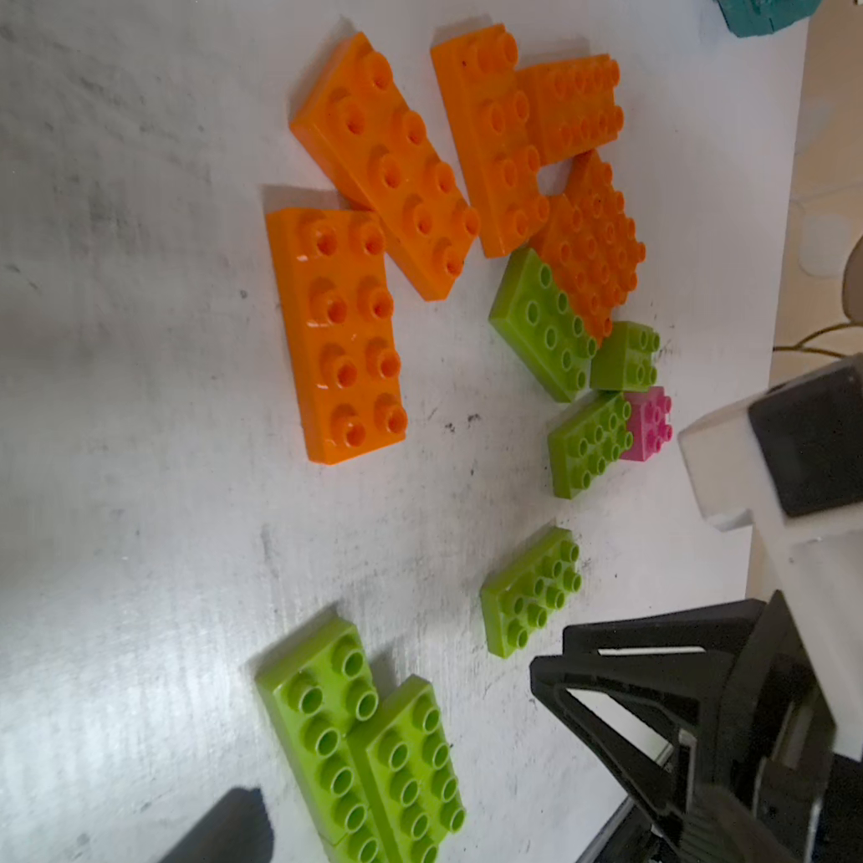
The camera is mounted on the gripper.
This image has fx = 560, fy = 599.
* **the orange brick @ [356, 127] left/right of gripper:** Left.
* **wrist frame vert delta from the gripper axis to the orange brick @ [356, 127]:** Up by 104 mm.
* **the small green square brick @ [590, 436] horizontal side vs hand:** Right.
